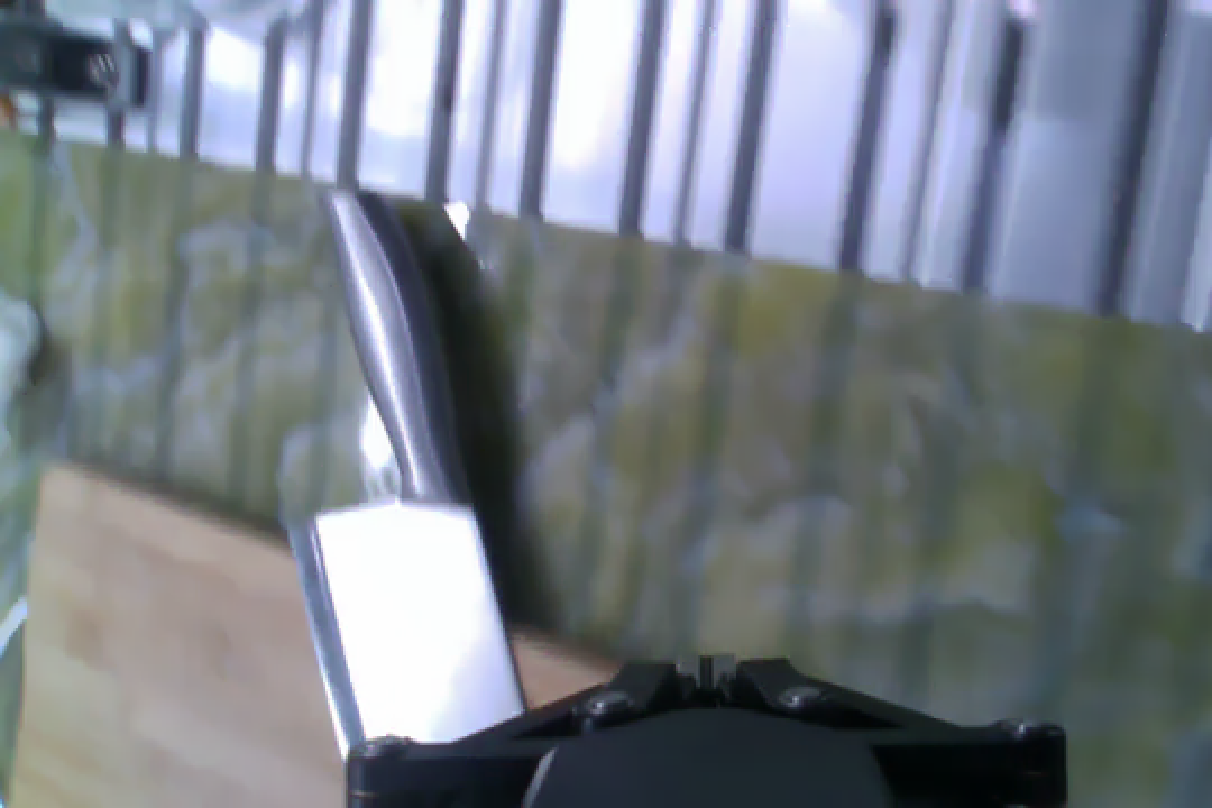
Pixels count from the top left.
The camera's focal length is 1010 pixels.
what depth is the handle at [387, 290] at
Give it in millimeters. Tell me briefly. The handle at [387, 290] appears at a camera distance of 359 millimeters.
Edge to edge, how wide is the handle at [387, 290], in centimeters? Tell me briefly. From the image, the width of the handle at [387, 290] is estimated at 3.0 centimeters.
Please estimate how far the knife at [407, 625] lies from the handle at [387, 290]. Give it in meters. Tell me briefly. From the knife at [407, 625] to the handle at [387, 290] it is 0.121 meters.
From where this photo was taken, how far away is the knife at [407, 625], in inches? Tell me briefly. The knife at [407, 625] has a depth from the camera of 14.6 inches.
